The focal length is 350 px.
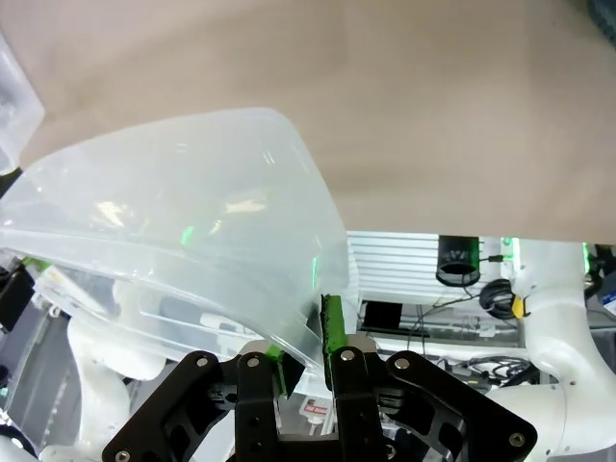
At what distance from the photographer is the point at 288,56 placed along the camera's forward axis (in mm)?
276

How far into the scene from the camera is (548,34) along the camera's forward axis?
0.189 m

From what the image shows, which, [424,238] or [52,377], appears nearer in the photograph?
[424,238]

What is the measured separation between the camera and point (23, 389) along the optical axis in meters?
3.434

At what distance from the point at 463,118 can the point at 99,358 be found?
0.759 metres

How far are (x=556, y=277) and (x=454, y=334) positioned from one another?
0.485 meters

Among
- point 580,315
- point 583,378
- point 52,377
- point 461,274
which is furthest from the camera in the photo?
point 52,377

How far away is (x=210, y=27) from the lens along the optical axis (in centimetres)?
26.3

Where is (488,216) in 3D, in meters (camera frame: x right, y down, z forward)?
(0.209, -0.025, 0.369)

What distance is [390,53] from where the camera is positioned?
0.825ft

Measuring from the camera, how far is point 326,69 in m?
0.279

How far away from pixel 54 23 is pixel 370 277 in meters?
0.802

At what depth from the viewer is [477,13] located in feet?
0.656

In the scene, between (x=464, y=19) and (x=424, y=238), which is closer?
(x=464, y=19)

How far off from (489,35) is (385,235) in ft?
1.660

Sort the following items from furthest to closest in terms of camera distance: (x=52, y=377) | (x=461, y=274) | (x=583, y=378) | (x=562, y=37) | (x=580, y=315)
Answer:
1. (x=52, y=377)
2. (x=461, y=274)
3. (x=580, y=315)
4. (x=583, y=378)
5. (x=562, y=37)

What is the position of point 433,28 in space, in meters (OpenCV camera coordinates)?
(0.096, -0.161, 0.222)

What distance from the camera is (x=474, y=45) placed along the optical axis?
0.730 ft

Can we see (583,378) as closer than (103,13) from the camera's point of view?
No

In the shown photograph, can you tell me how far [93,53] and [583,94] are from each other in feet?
1.621

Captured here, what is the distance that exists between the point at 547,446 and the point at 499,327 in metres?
0.557

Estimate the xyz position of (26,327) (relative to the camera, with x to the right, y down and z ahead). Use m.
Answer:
(-4.421, 1.409, 4.054)

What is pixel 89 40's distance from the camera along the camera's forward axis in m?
0.287
